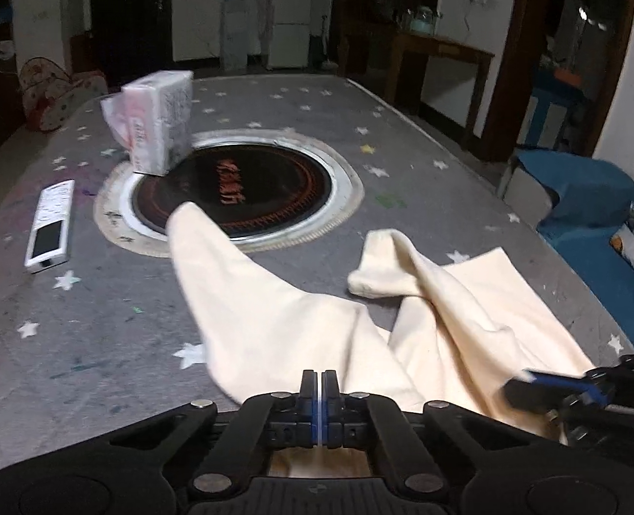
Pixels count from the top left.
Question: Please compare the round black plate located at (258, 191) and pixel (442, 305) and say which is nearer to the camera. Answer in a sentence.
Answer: Checking the round black plate located at (258, 191) against pixel (442, 305), the one with less depth is pixel (442, 305).

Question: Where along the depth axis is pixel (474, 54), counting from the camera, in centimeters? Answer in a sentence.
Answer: Seen from the camera, pixel (474, 54) lies at a depth of 192.6 centimeters.

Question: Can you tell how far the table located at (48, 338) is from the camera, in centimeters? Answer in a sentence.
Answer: The estimated depth of the table located at (48, 338) from the camera is 21.8 centimeters.

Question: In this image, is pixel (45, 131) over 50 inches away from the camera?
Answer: Yep

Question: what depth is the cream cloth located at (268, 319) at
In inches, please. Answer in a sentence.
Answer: The depth of the cream cloth located at (268, 319) is 9.5 inches.

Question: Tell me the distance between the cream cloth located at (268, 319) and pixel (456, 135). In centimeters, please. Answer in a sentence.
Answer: Measured point to point, the cream cloth located at (268, 319) and pixel (456, 135) are 269.6 centimeters apart.

